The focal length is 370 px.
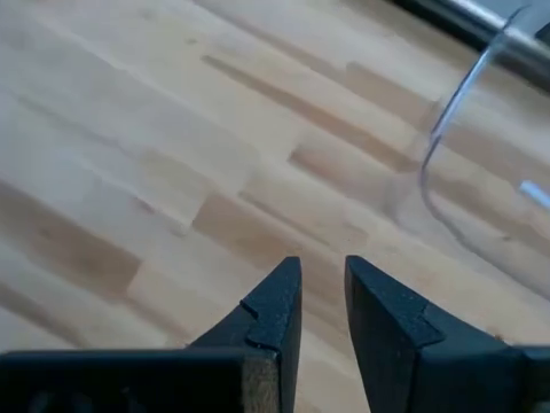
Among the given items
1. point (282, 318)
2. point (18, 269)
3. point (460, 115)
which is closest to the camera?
point (282, 318)

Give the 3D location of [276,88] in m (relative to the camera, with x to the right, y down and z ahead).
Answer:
(0.002, -0.107, 0.339)

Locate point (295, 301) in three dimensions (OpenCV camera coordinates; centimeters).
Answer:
(0.4, 1.9, 7.6)

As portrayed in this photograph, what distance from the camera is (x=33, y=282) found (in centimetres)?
31.7

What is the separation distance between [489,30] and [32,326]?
0.480 meters

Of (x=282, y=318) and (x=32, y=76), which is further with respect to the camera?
(x=32, y=76)

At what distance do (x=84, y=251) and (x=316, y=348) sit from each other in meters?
0.215

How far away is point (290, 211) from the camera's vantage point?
0.328m

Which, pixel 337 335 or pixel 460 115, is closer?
pixel 337 335

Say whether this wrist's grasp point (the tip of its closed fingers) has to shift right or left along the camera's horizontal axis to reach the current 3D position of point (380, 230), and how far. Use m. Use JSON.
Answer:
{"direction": "right", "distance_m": 0.080}

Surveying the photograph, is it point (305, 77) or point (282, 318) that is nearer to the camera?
point (282, 318)

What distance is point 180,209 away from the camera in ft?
1.070

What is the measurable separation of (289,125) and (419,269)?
0.174m

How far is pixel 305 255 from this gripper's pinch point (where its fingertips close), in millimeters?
218

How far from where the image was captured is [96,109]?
1.092ft

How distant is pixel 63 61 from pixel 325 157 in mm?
249

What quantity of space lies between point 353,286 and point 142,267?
26.6 centimetres

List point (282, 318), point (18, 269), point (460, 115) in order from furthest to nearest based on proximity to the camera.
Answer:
point (460, 115) > point (18, 269) > point (282, 318)

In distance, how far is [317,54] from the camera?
0.343 m

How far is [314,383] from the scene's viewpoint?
1.032ft

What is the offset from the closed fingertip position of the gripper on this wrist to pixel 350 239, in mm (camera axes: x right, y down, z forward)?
(52, 10, 219)

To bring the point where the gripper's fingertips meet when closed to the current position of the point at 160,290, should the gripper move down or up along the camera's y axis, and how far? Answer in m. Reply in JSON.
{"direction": "down", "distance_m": 0.053}

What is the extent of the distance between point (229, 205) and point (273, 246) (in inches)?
2.04

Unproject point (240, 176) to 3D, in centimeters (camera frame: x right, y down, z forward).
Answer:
(-3.0, -2.7, 33.0)

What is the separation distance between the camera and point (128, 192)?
32.7 centimetres

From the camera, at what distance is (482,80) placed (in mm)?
344

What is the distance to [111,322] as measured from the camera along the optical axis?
1.035 ft
